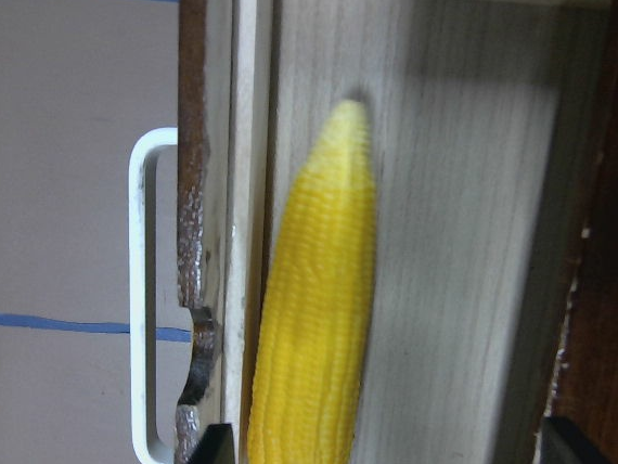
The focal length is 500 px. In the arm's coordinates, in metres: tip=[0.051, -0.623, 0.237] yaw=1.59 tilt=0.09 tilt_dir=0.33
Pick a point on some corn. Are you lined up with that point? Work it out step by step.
Corn: pixel (316, 313)
Where the gripper would land: (371, 368)
Error right in the image: about -0.021 m
Error up in the image: about 0.029 m
Image right, in the arm's axes = (cos(yaw), sin(yaw)) = (cos(1.59), sin(1.59)) = (-0.019, 1.000)
Image up, in the arm's axes = (-sin(yaw), cos(yaw)) = (-1.000, -0.019)
Move = error right * image right + error up * image up = -0.021 * (-0.019, 1.000) + 0.029 * (-1.000, -0.019) = (-0.029, -0.022) m
Target = tip + move = (0.051, -0.623) + (-0.029, -0.022) = (0.022, -0.645) m
Distance to move = sqrt((-0.029)^2 + (-0.022)^2) = 0.036 m
Lined up (within 0.02 m)? 0.036 >= 0.02, so no
